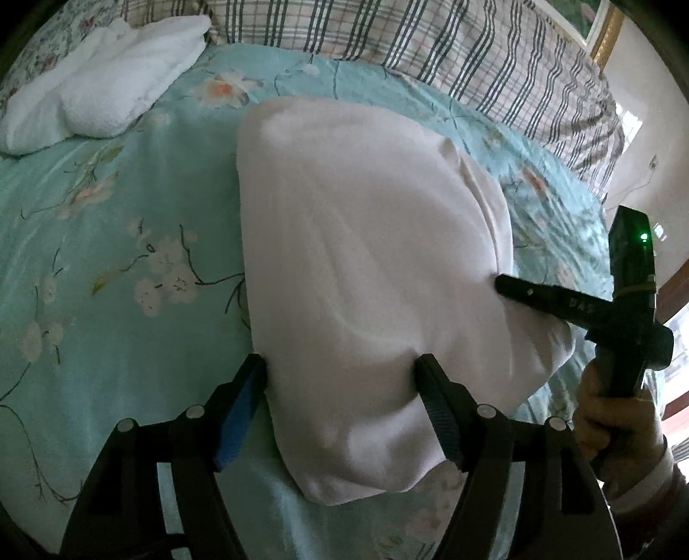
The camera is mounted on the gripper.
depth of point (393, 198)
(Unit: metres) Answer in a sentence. In camera coordinates, point (393, 198) has a depth of 0.169 metres.
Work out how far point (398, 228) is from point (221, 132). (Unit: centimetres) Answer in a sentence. The 3D distance between point (398, 228) and point (221, 132) comes to 22.4 centimetres.
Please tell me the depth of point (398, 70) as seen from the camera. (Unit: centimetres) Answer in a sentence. Point (398, 70) sits 38.4 centimetres from the camera.
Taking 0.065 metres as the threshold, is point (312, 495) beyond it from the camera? Yes.
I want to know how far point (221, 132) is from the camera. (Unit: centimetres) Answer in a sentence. The z-distance from the camera to point (221, 132) is 23.3 centimetres.
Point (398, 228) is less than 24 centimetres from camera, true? Yes.
